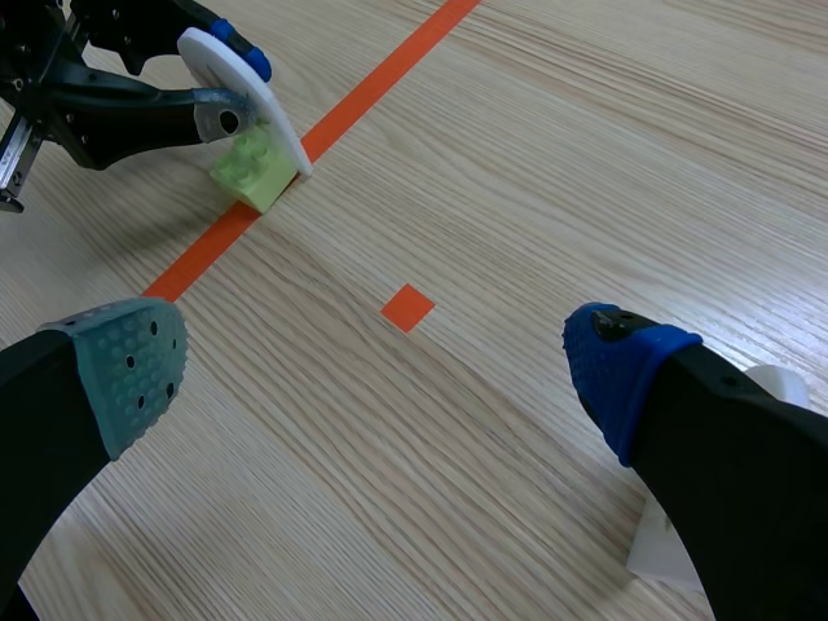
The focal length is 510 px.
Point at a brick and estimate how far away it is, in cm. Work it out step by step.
Position in the image: (254, 166)
Edge pixels: (232, 145), (285, 188)
Size in pixels = sqrt((285 - 232)^2 + (188 - 145)^2) = 68 px
Real size: about 3.5 cm
Distance from the camera = focal length * real size / size in pixels = 510 * 3.5 / 68 = 26.2 cm
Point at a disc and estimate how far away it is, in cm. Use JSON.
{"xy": [242, 79], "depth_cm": 23.1}
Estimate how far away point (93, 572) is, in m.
0.222
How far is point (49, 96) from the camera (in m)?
0.217
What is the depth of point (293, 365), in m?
0.247
